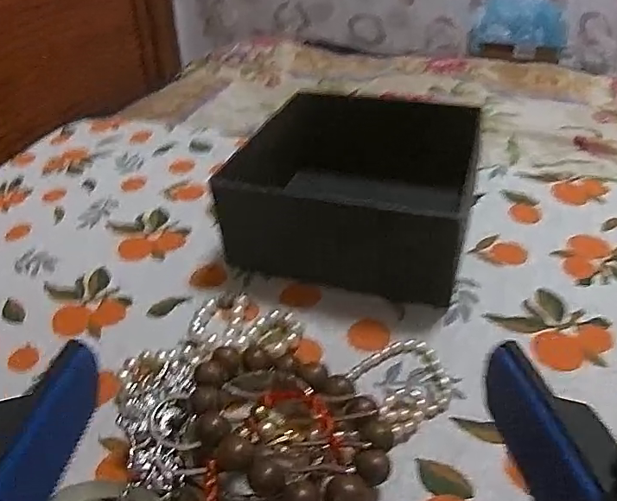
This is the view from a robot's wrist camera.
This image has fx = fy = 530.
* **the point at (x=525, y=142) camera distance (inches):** 39.7
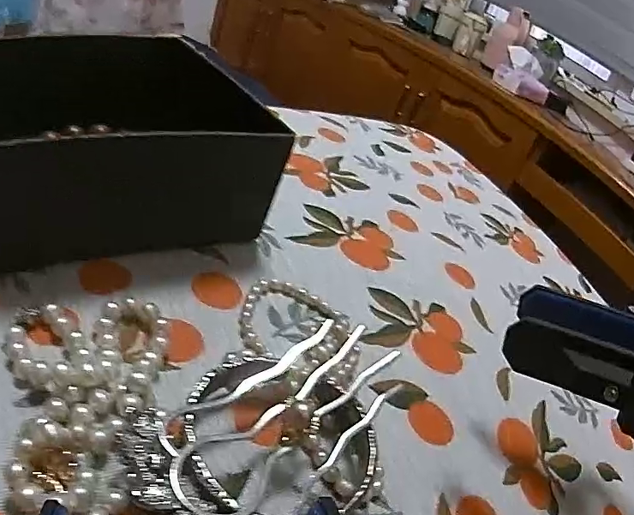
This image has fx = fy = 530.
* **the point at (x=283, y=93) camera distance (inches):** 77.0
